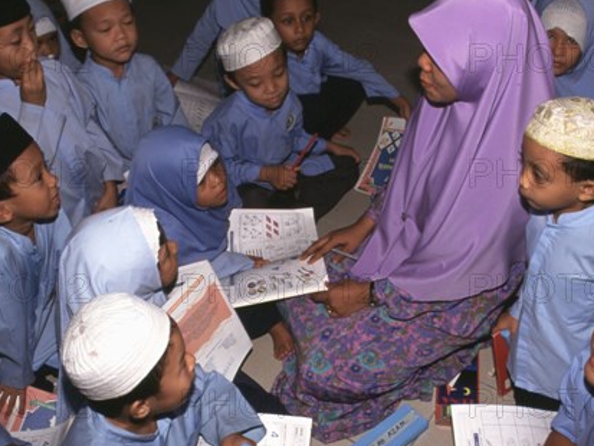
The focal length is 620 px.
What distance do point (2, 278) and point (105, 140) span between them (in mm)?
1026

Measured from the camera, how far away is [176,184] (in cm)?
253

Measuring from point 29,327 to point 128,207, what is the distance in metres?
0.76

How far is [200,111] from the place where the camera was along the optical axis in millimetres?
3819

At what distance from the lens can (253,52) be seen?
9.49ft

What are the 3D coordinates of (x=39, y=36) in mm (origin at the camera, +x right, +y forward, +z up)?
(-1314, 3231, 952)

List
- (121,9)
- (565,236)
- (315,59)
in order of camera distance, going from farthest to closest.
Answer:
(315,59) → (121,9) → (565,236)

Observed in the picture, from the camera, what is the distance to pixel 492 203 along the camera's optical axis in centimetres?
214

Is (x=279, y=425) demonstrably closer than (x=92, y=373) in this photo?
No

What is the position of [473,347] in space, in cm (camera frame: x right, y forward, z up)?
(75, 262, -53)

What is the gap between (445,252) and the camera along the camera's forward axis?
2.25m

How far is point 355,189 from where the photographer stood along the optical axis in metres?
3.58

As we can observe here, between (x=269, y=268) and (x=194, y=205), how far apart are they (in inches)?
16.0

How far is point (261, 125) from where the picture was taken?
3156 millimetres

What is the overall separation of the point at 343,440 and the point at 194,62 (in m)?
2.48

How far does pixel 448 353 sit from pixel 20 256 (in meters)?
1.66

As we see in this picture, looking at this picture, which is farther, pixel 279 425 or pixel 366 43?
pixel 366 43

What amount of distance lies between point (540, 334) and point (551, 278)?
249mm

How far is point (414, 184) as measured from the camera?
240 centimetres

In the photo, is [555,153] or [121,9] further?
[121,9]

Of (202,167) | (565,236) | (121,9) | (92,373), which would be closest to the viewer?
(92,373)

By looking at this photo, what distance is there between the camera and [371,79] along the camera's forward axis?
368 centimetres

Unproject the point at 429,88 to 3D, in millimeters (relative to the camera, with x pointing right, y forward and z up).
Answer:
(451, 2102, 458)
